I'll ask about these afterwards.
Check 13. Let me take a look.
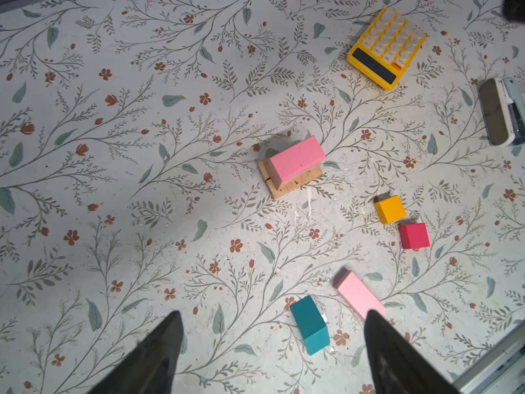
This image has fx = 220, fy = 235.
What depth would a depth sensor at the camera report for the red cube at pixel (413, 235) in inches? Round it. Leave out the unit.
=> 11
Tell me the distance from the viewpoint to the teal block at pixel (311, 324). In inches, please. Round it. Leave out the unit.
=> 10
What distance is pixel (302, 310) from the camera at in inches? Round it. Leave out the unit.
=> 11
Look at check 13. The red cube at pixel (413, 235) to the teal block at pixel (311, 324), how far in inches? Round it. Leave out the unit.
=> 7
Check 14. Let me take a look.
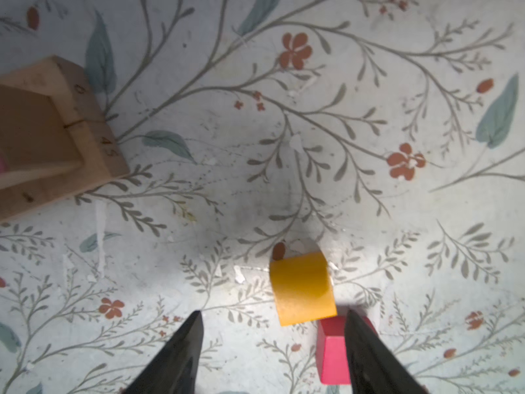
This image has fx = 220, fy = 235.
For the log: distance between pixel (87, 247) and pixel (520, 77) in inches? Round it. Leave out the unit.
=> 9
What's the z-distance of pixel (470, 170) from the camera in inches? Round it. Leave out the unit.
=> 4
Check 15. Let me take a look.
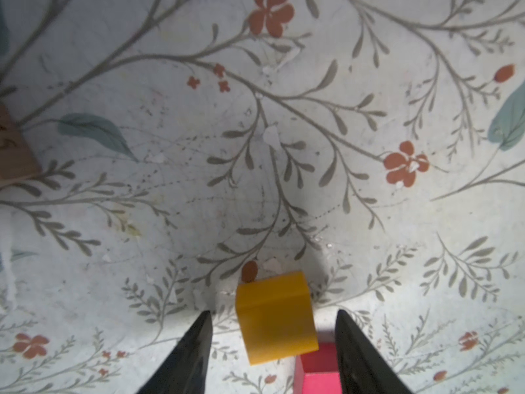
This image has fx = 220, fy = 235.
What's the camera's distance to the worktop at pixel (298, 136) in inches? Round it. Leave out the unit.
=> 3
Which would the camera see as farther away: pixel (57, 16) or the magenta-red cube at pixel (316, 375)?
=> magenta-red cube at pixel (316, 375)
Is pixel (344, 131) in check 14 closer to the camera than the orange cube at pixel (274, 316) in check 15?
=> No.
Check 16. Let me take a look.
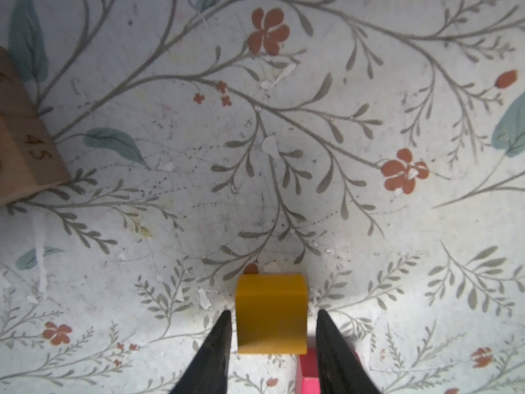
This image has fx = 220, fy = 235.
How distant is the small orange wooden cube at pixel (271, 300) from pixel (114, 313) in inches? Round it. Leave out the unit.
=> 3
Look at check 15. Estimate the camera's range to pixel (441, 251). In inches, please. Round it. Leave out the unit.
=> 4
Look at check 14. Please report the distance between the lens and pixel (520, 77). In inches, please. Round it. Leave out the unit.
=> 4
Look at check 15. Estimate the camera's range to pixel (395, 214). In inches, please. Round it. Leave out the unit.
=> 4
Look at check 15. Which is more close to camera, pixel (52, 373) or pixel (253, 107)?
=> pixel (253, 107)
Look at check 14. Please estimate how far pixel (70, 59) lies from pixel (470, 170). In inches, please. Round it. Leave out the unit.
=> 8
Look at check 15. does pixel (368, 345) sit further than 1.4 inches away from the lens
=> Yes.
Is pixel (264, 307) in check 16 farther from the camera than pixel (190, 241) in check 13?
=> No.
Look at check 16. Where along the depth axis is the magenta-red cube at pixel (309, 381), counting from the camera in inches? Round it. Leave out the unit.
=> 4
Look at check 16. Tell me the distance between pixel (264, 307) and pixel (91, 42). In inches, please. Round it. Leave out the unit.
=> 5
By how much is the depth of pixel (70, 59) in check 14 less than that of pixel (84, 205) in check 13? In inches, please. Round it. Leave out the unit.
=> 7
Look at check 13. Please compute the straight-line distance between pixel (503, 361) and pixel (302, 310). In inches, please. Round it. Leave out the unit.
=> 11
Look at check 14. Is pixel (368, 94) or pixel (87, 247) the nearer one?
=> pixel (368, 94)
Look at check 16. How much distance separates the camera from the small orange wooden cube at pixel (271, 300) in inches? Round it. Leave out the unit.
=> 4
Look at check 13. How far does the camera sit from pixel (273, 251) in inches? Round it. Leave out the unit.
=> 11
